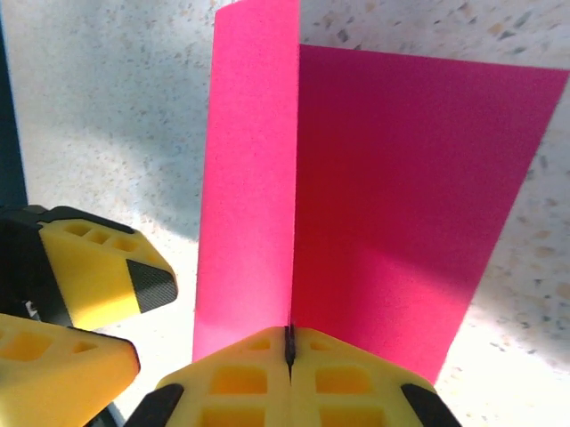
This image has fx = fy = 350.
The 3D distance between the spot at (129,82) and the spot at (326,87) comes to 0.174 m.
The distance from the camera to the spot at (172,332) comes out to 0.249 m.
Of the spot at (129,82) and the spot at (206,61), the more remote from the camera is the spot at (129,82).
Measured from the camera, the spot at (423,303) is 0.108 m away.
